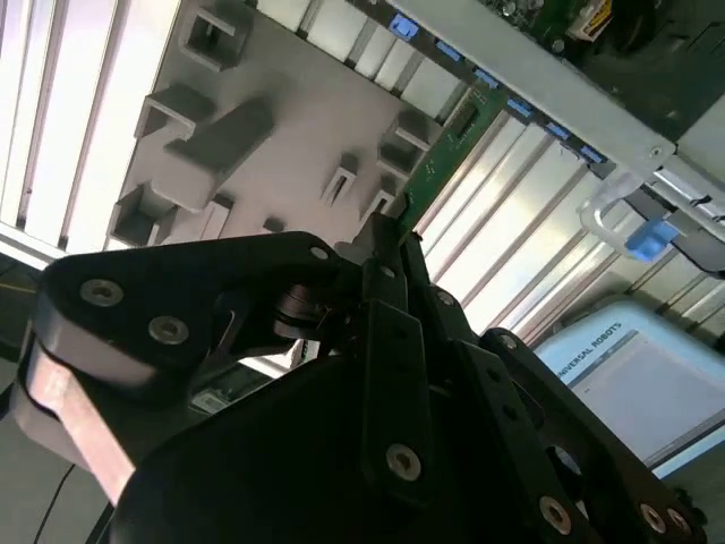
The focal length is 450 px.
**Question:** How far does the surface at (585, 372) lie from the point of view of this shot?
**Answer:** 42.3 cm

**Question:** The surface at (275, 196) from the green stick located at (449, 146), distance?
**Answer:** 24.4 cm

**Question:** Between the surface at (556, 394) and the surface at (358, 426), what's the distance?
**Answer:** 6.0 cm

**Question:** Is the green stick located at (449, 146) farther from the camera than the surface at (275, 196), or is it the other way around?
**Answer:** the surface at (275, 196)

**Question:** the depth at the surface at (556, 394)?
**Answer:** 10.7 cm

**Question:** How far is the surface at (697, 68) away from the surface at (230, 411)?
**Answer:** 23.5 cm

